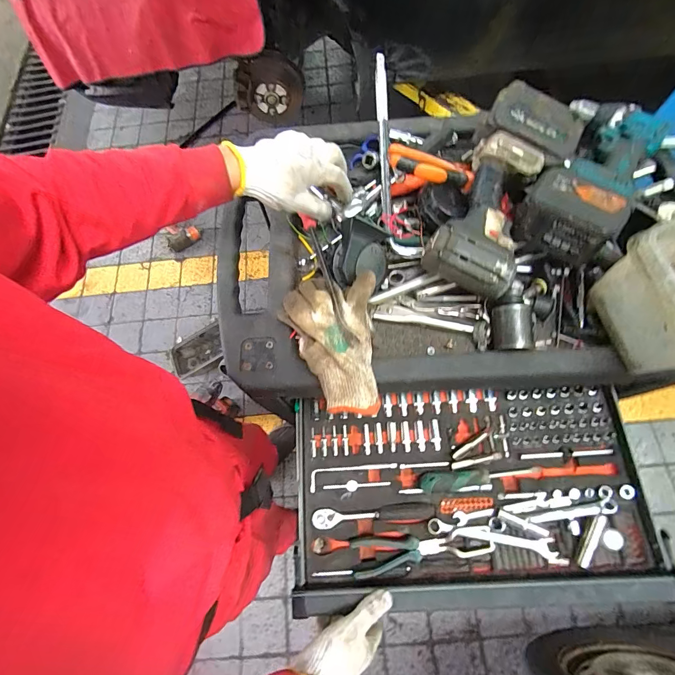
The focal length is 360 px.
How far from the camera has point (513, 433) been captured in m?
0.605

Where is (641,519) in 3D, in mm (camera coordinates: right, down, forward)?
(464, 278, 546)

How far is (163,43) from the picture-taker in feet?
3.414

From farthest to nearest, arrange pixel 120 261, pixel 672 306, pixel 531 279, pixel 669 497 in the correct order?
pixel 120 261 > pixel 669 497 > pixel 531 279 > pixel 672 306

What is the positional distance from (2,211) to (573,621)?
5.191 ft

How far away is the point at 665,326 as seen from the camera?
38.4cm

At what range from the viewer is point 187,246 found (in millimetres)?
1649

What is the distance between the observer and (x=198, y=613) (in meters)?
0.294

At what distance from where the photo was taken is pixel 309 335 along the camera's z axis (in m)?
0.452

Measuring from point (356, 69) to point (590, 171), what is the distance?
41.74 inches

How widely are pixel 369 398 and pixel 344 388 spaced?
34 millimetres

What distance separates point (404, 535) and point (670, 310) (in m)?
0.464

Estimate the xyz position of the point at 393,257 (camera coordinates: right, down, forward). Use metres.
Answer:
(0.085, -0.122, 0.543)

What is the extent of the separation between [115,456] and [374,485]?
43.3cm

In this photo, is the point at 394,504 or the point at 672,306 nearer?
the point at 672,306

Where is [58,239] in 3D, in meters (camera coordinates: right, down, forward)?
(-0.270, -0.095, 0.346)

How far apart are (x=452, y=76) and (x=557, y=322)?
1.371 m

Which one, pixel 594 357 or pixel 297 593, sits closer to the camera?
pixel 594 357

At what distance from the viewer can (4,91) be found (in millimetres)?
1898

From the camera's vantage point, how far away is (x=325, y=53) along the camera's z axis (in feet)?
6.631

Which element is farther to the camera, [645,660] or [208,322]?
[208,322]

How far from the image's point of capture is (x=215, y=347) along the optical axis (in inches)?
59.21

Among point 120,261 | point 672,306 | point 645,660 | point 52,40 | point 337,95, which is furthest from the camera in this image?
point 337,95
